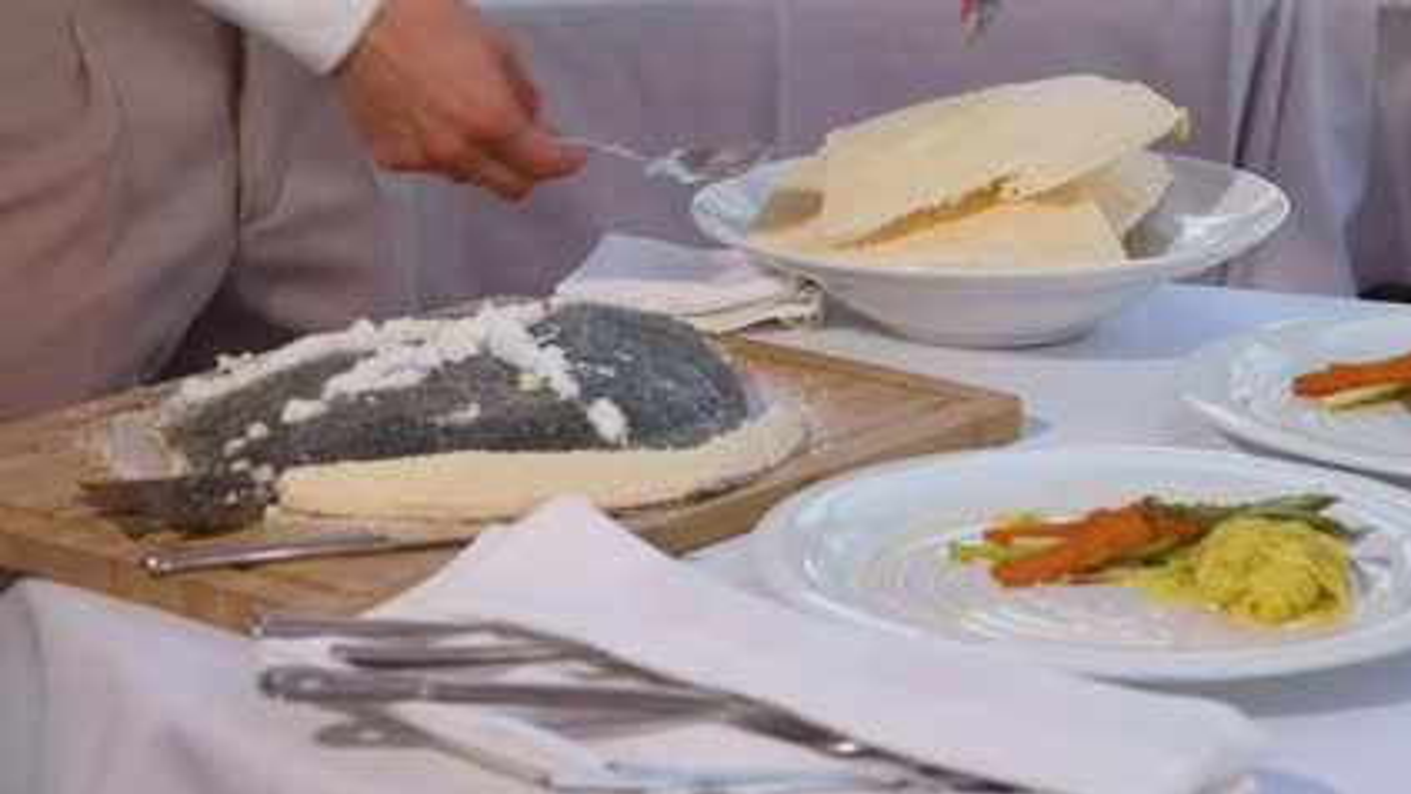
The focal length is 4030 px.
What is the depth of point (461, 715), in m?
1.35
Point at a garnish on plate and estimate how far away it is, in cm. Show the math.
Position in the image: (1185, 555)
Opposite edges: (952, 545), (1349, 562)
Apparent span = sqrt((1349 - 952)^2 + (562 - 545)^2) = 397 px
Actual span: about 14.8 cm
Depth = focal length * actual span / apparent span = 4030 * 14.8 / 397 = 150.2 cm
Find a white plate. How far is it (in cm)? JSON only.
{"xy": [1112, 628], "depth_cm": 145.7}
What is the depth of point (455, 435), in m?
1.62
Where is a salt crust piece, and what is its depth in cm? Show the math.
Position in the image: (538, 478)
Opposite edges: (278, 498), (798, 445)
Apparent span = sqrt((798 - 278)^2 + (498 - 445)^2) = 523 px
Actual span: about 20.8 cm
Depth = focal length * actual span / apparent span = 4030 * 20.8 / 523 = 160.3 cm
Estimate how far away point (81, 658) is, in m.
1.51
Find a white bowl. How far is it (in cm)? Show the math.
Position in the image: (1022, 291)
Opposite edges: (715, 238), (1289, 211)
Apparent span = sqrt((1289 - 715)^2 + (238 - 211)^2) = 575 px
Actual span: about 27.5 cm
Depth = focal length * actual span / apparent span = 4030 * 27.5 / 575 = 192.7 cm
